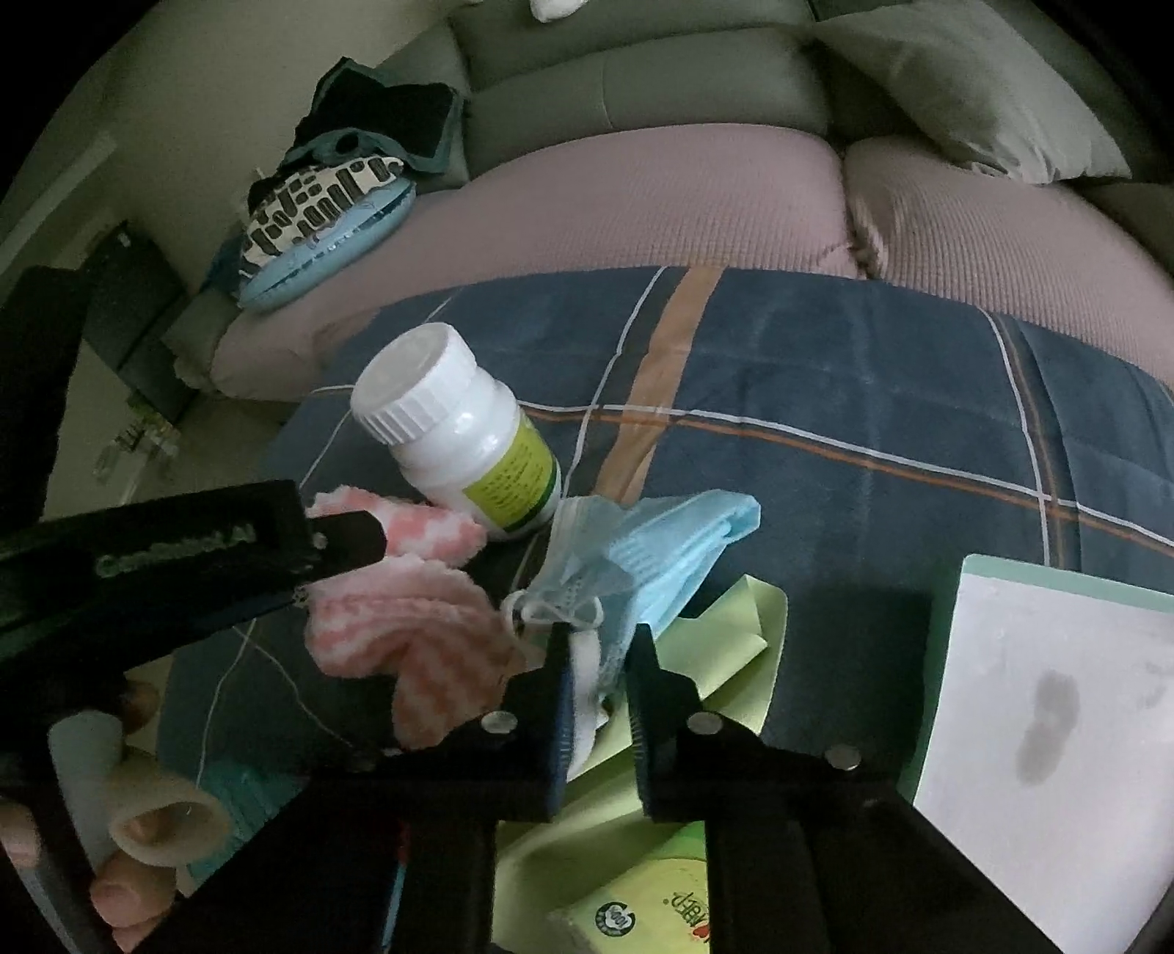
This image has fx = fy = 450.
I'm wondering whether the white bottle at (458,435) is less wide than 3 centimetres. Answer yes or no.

No

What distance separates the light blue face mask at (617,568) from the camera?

13.1 centimetres

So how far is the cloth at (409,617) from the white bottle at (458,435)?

7.3 centimetres

